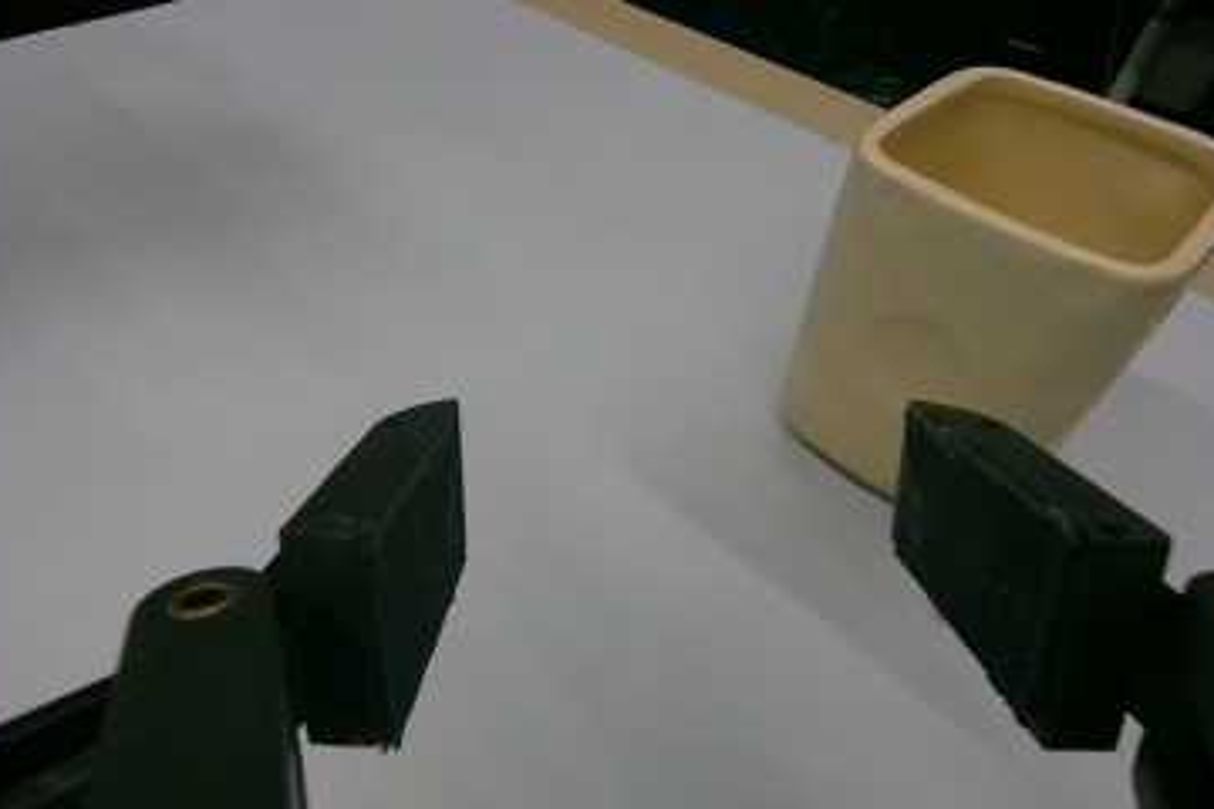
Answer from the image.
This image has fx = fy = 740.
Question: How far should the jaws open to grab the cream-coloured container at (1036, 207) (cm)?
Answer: The estimated width of the cream-coloured container at (1036, 207) is 8.1 centimetres.

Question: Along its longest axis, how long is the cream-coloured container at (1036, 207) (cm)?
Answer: The object referred to as the cream-coloured container at (1036, 207) is roughly 13.0 centimetres long.

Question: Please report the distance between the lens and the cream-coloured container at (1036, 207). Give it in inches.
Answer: The cream-coloured container at (1036, 207) lies at roughly 9.1 inches from the camera.

